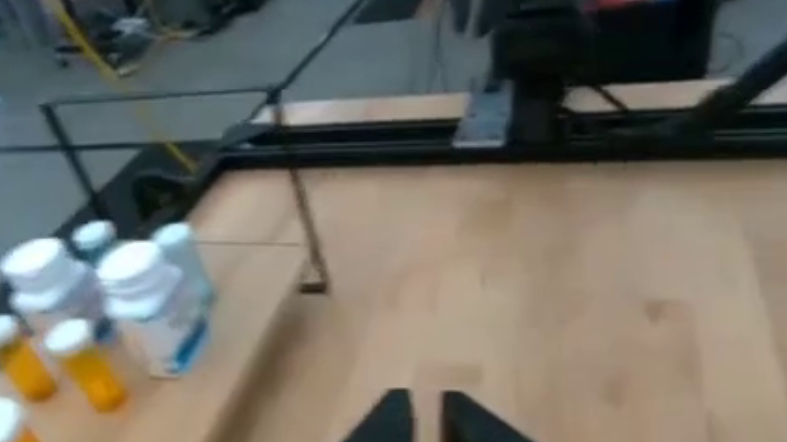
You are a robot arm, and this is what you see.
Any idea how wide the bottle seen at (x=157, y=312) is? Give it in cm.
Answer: 5.0 cm
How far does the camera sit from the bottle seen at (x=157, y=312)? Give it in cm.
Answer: 36.9 cm
